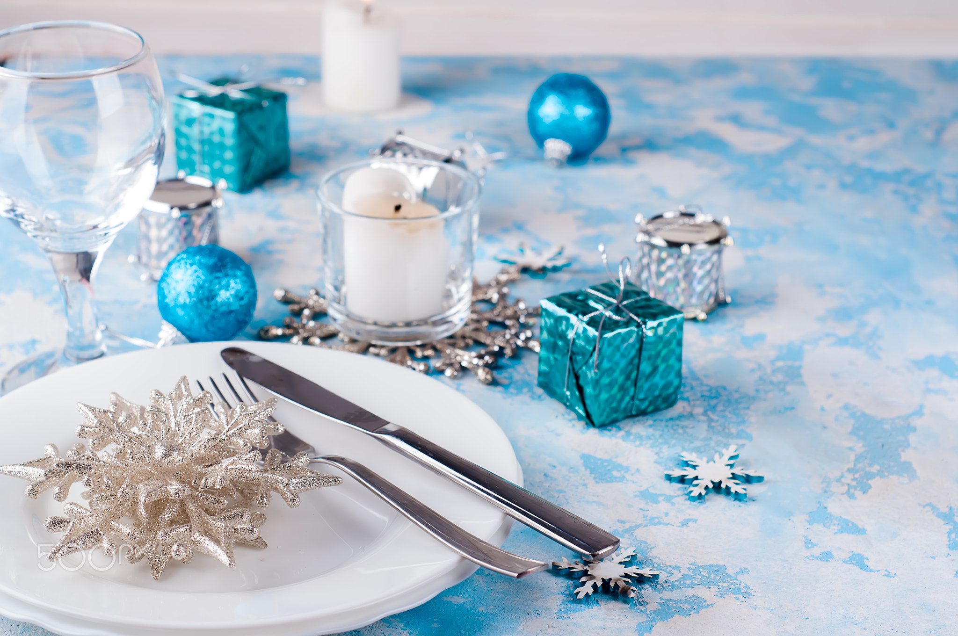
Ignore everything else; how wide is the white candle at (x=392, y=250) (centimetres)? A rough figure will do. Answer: ~5 cm.
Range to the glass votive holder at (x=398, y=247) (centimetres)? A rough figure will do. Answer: ~67 cm.
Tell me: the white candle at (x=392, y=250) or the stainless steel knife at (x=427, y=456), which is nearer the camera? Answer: The stainless steel knife.
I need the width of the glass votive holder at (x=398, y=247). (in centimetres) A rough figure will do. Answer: ~7 cm.
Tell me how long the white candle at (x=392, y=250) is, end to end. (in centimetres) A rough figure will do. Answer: ~8 cm.
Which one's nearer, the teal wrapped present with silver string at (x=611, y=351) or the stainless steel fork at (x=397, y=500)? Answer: The stainless steel fork.
